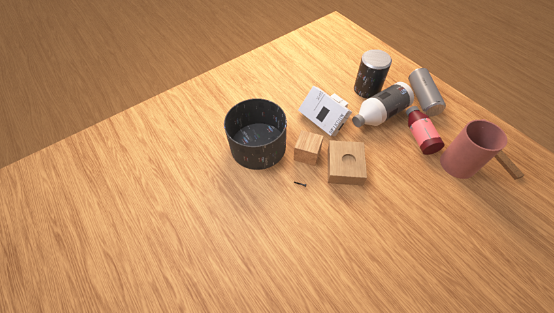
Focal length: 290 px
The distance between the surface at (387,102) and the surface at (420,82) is 142 mm.
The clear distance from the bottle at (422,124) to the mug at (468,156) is 7 mm.
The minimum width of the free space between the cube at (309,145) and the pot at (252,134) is 26 mm.
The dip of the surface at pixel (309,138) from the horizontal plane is 0°.
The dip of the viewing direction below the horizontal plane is 57°.
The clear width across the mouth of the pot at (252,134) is 134 mm.
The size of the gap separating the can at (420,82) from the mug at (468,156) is 86 mm.
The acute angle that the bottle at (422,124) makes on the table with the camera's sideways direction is 80°.
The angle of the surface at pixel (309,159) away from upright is 0°.
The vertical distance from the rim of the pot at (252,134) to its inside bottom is 88 mm.
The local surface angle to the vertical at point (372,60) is 90°.
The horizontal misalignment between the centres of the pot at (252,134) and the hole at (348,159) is 218 mm.
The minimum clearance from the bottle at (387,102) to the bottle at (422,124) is 6 mm.
